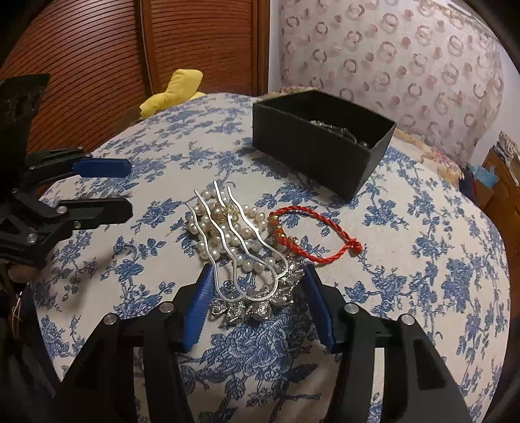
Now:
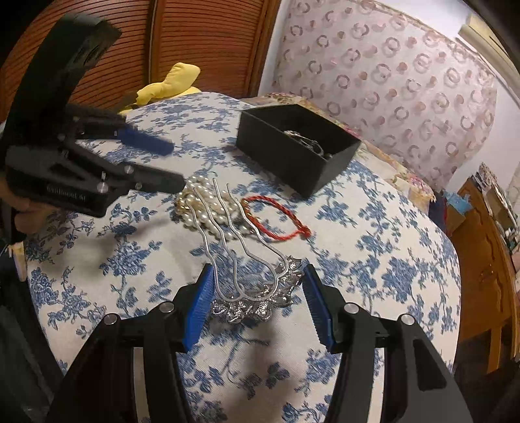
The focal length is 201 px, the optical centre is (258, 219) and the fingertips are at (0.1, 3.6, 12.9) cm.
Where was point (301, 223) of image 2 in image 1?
[348, 235]
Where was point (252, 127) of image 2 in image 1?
[268, 119]
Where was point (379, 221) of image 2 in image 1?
[429, 216]
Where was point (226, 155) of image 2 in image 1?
[243, 159]
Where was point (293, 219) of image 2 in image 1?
[337, 230]
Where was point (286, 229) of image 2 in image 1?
[331, 246]
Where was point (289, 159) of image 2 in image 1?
[321, 154]
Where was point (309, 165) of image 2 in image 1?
[346, 159]
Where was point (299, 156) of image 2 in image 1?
[332, 149]
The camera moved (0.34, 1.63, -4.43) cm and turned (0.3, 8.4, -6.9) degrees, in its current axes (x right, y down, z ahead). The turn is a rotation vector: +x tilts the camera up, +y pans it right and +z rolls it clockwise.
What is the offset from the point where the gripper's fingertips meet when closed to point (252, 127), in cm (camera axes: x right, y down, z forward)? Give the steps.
Match in image 1: (268, 119)
Lens distortion: small
With the camera's turn undone = (268, 119) rotated by (-0.3, -8.4, 6.9) degrees = (250, 121)
Parallax in y = 121 − 127 = -6 px, too small to triangulate
Depth by eye ≈ 22.6 cm
Right of the camera ≈ -0.8 cm
Down from the camera ≈ -11.3 cm
Offset = (right, down, depth) − fingertips = (-0.8, -11.3, 22.6) − (0.1, 3.6, 12.9) = (-0.9, -14.9, 9.7) cm
Would closing now pinch that exact spot? no
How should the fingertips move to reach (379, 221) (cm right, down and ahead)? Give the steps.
Match in image 1: (429, 216)
Lens distortion: too large to triangulate
Depth by eye ≈ 23.4 cm
Right of the camera ≈ 16.1 cm
Down from the camera ≈ 0.2 cm
Offset = (right, down, depth) − fingertips = (16.1, 0.2, 23.4) − (0.1, 3.6, 12.9) = (16.0, -3.4, 10.5) cm
Would closing now pinch that exact spot? no
